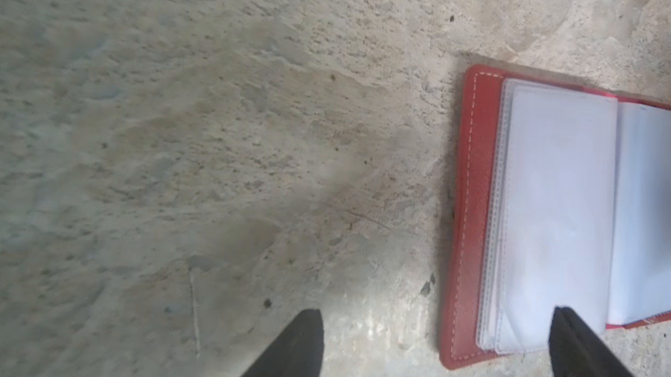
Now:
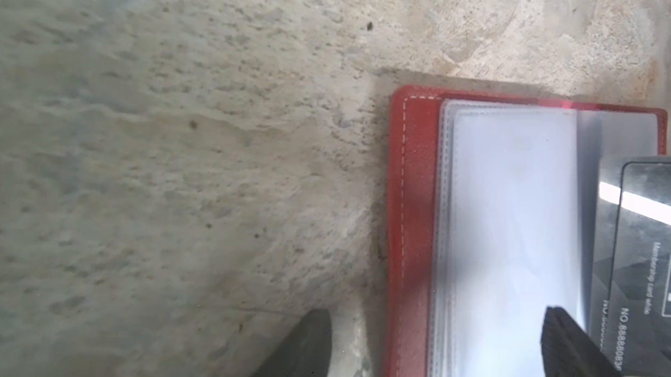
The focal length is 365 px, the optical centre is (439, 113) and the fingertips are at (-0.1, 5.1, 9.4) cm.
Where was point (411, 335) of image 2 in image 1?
[469, 260]
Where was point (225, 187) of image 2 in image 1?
[348, 124]
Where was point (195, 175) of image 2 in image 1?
[331, 112]
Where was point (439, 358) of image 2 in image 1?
[490, 283]
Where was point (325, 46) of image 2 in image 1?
[420, 31]
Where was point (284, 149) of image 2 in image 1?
[387, 102]
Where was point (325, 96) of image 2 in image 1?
[417, 67]
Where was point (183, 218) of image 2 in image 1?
[322, 140]
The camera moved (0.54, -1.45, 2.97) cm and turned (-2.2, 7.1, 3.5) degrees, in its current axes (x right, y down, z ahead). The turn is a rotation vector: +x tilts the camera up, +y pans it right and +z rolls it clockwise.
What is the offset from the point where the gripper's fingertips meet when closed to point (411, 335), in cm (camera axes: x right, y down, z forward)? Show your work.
In image 1: (469, 260)
Lens distortion: small
With the camera's turn undone = (469, 260) rotated by (2.2, -7.1, -3.5) degrees = (432, 243)
Disparity in y = 243 - 335 = -92 px
Pixels from centre = 243 - 113 = 130 px
Depth = (focal length * move down - pixels from centre * move ahead) / disparity = (365 * (-1.45) - 130 * 2.97) / (-92) = (-529.25 - 386.1) / (-92) = -915.35 / (-92) = 9.9 cm
Right of the camera ≈ -0.7 cm
Down from the camera ≈ 5.6 cm
Offset = (right, down, depth) - fingertips = (-0.7, 5.6, 9.9) - (-0.1, 5.1, 9.4) = (-0.6, 0.5, 0.5) cm
Between the fingers? yes
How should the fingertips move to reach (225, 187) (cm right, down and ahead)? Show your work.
In image 1: (348, 124)
Lens distortion: small
With the camera's turn undone = (348, 124) rotated by (2.2, -7.1, -3.5) degrees = (299, 117)
Disparity in x = 299 - 225 = 74 px
Pixels from centre = 299 - 439 = -140 px
Depth = (focal length * move right - pixels from centre * move ahead) / disparity = (365 * 0.54 - (-140) * 2.97) / 74 = (197.1 - (-415.8)) / 74 = 612.9 / 74 = 8.3 cm
Right of the camera = (x - centre x) * depth / focal length = (225 - 439) * 8.3 / 365 = -4.9 cm
Down from the camera = (y - centre y) * depth / focal length = (187 - 113) * 8.3 / 365 = 1.7 cm
Offset = (right, down, depth) - fingertips = (-4.9, 1.7, 8.3) - (-0.1, 5.1, 9.4) = (-4.8, -3.4, -1.1) cm
Between the fingers? no
